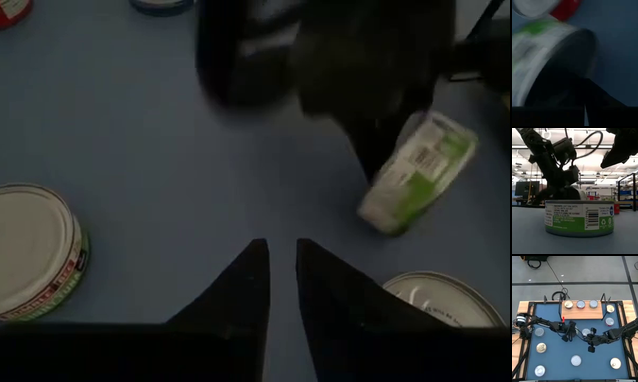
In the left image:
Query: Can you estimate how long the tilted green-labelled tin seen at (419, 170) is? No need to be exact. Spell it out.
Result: Eight centimetres.
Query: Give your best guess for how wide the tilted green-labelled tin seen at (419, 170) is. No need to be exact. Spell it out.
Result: Three centimetres.
